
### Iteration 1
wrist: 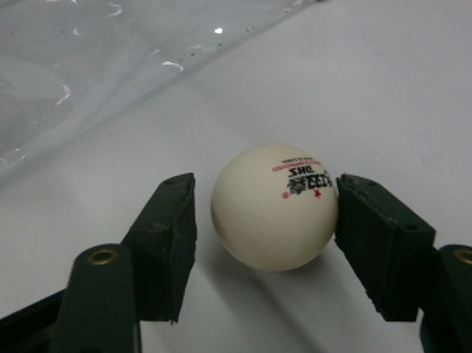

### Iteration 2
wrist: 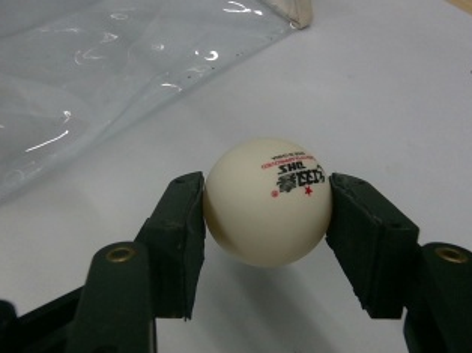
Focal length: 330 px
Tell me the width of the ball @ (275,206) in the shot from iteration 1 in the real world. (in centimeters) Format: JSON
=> {"estimate_cm": 3.2}
